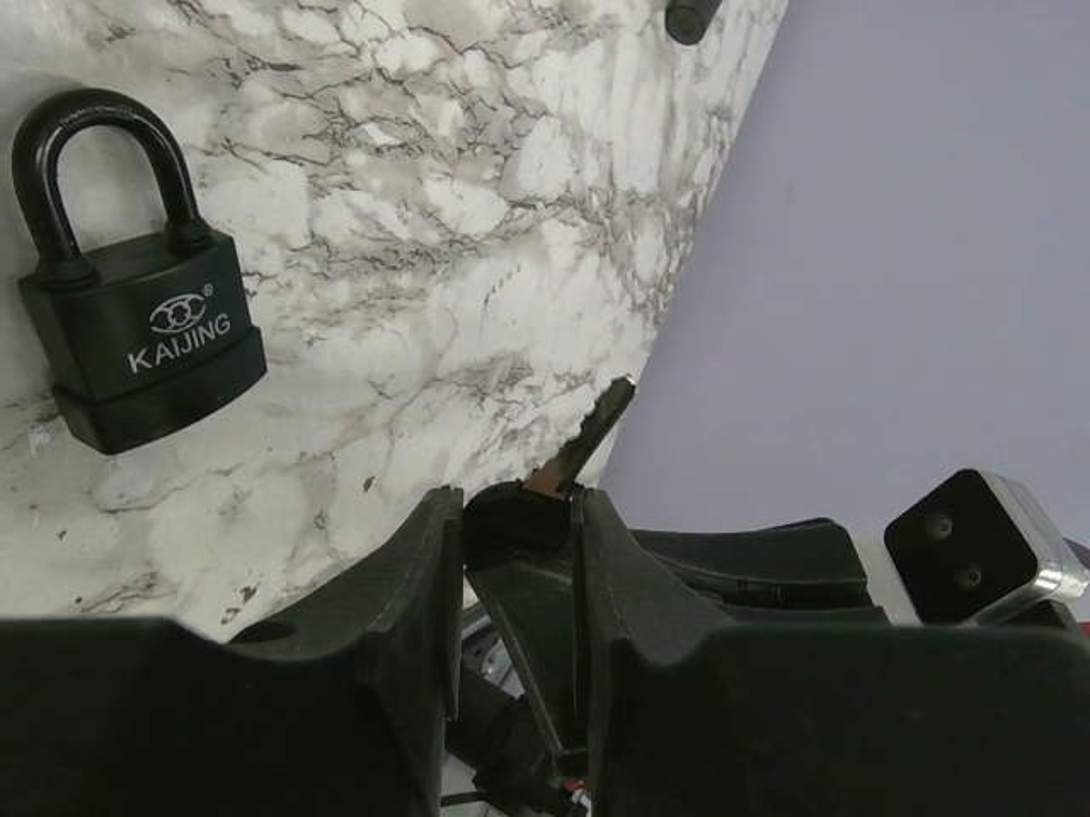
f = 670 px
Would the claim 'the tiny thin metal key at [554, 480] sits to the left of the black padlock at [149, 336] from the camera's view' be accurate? no
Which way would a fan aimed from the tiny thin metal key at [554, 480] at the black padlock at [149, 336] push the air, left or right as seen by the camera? left
